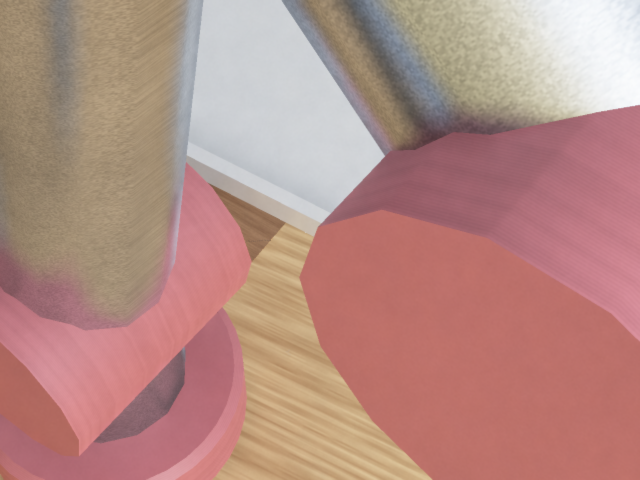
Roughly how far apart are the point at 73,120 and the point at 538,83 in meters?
0.184

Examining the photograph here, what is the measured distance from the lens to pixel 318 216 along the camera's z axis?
665 mm

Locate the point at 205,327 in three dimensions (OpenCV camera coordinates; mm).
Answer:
(-52, 40, 607)

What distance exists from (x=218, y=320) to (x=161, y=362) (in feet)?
0.277

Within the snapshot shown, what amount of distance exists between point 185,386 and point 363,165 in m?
0.170

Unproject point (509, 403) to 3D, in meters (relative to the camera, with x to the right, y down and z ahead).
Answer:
(0.032, 0.027, 0.224)

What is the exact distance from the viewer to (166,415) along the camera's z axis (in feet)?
1.913

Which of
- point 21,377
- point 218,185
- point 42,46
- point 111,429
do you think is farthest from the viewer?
point 218,185

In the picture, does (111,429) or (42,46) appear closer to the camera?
(42,46)

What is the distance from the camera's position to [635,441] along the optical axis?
206mm

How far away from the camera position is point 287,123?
0.713 m

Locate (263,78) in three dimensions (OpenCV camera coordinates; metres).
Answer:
(-0.031, -0.088, 0.731)

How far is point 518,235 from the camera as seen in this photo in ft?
0.635

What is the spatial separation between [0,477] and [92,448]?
5.9 centimetres

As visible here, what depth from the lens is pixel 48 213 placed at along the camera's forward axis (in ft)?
1.345

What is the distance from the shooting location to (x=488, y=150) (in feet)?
0.685

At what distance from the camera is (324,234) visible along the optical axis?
0.740ft

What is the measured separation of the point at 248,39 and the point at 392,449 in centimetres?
25.7

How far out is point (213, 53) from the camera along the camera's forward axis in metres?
0.741

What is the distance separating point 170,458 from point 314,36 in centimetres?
37.2

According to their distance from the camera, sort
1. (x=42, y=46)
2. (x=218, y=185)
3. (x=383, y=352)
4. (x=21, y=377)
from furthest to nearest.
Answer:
1. (x=218, y=185)
2. (x=21, y=377)
3. (x=42, y=46)
4. (x=383, y=352)

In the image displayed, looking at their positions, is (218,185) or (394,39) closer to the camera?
(394,39)

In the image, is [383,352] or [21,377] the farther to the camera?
[21,377]
